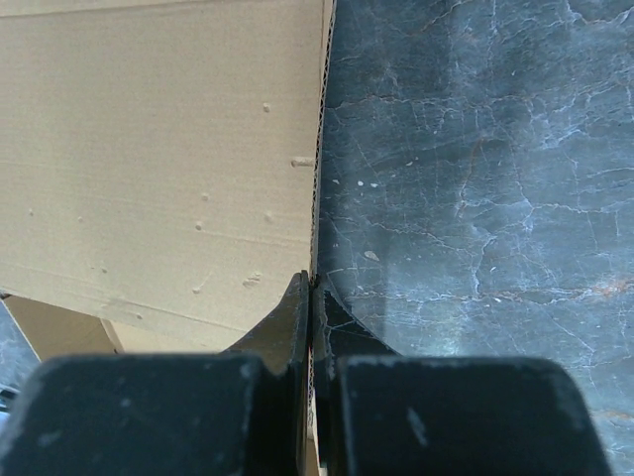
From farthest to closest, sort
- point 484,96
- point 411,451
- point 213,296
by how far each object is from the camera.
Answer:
point 213,296 → point 484,96 → point 411,451

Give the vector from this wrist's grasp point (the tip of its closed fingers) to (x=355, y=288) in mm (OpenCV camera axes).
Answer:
(26, 14, 99)

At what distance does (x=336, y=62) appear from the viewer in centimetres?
17.9

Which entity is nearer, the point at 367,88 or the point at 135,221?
the point at 367,88

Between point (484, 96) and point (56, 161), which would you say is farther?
point (56, 161)

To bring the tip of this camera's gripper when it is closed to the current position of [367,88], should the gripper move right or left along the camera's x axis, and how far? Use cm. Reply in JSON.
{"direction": "right", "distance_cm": 2.5}

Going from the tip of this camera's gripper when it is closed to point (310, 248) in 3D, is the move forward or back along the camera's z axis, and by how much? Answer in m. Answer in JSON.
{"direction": "forward", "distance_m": 0.044}

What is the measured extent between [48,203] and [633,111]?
0.314 metres

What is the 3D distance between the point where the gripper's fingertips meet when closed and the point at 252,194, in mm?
67

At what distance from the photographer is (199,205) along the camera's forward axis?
0.207 m

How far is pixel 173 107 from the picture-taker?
195 mm

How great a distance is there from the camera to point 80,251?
0.248 m

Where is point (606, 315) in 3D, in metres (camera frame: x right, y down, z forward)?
(0.153, 0.040, 0.201)

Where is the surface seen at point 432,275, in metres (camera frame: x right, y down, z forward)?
(0.067, 0.021, 0.224)

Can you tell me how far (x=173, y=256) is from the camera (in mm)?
223

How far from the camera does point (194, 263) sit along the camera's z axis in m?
0.219

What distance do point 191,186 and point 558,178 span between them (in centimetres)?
17.9

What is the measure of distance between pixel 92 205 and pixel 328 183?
14.5 centimetres

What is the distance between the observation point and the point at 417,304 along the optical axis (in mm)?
239

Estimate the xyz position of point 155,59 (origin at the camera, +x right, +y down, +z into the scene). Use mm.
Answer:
(-81, -89, 191)

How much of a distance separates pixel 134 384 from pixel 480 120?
17.7 centimetres

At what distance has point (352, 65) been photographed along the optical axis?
6.97 inches

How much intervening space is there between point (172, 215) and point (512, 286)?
19.1cm

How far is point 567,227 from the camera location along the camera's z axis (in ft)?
0.603

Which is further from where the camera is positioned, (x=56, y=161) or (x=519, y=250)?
(x=56, y=161)

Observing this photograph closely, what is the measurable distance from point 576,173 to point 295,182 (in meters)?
0.126

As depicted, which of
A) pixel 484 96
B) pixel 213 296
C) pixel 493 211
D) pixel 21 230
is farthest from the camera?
pixel 21 230
